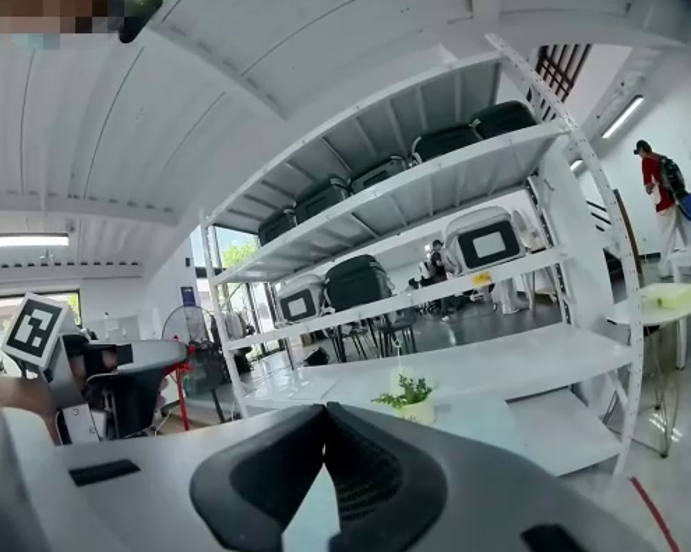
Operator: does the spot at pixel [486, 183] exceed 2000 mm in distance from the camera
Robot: No
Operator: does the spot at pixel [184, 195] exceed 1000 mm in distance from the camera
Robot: Yes
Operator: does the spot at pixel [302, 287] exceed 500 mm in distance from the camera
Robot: Yes
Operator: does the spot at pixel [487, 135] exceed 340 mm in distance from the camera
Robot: Yes
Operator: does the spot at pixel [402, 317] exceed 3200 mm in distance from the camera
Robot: No
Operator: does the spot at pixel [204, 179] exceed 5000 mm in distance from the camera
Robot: No
